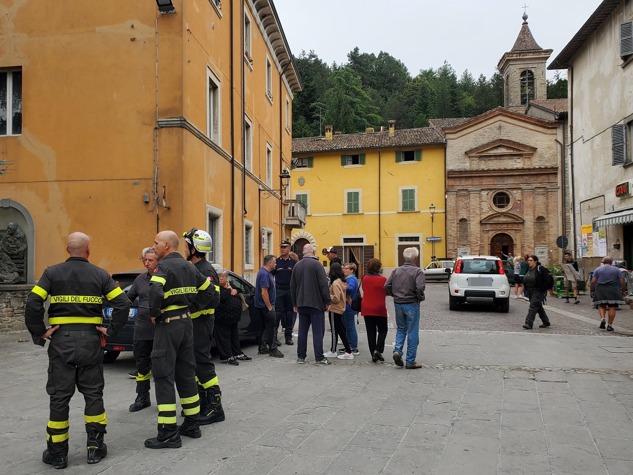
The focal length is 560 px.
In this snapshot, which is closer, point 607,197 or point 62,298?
point 62,298

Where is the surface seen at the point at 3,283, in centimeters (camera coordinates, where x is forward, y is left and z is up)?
(1292, 722, -106)

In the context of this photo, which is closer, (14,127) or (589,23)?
(14,127)

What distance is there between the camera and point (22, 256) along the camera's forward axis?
13.2m

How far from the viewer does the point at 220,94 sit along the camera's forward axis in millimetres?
15629

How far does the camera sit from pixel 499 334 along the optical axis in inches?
475

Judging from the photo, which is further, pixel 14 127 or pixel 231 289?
pixel 14 127

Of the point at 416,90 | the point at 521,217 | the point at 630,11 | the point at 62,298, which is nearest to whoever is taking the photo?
the point at 62,298

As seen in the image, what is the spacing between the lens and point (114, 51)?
13141 millimetres

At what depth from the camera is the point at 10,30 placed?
13.6m

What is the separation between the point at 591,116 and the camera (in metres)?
24.2

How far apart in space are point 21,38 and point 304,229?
31680mm

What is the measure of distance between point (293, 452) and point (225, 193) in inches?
482

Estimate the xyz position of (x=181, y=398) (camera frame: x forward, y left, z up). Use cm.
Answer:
(493, 119, -141)

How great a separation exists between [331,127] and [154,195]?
3516 cm

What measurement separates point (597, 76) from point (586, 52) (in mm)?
1877

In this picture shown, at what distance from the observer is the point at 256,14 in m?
19.8

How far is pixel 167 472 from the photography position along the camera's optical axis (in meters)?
4.01

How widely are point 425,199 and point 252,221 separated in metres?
25.0

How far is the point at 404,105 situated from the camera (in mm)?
71856

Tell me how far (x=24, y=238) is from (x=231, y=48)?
790cm

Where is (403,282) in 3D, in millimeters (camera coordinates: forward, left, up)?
(8232, -1274, -665)

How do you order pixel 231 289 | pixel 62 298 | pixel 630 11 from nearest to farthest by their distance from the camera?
pixel 62 298
pixel 231 289
pixel 630 11
